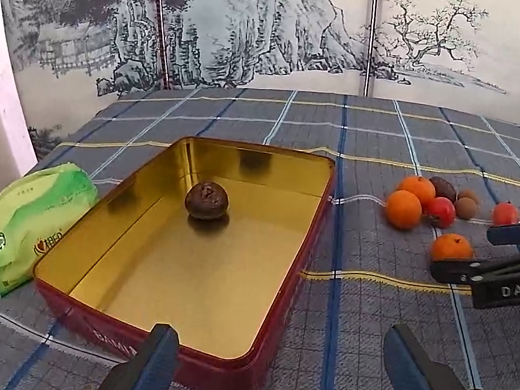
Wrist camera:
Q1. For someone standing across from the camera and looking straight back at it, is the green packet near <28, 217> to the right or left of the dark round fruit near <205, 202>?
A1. right

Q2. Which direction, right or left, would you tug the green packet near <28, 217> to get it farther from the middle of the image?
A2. left

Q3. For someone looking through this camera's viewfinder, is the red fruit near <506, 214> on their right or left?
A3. right

